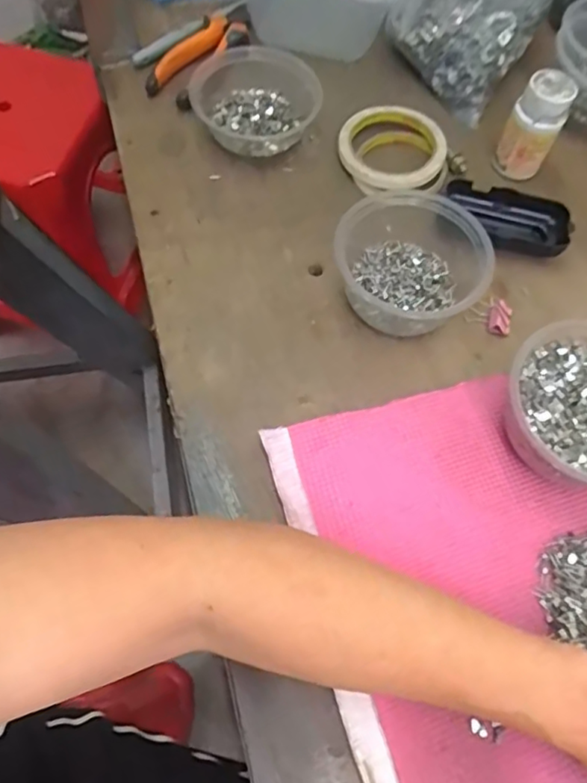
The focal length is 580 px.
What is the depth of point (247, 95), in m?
0.514
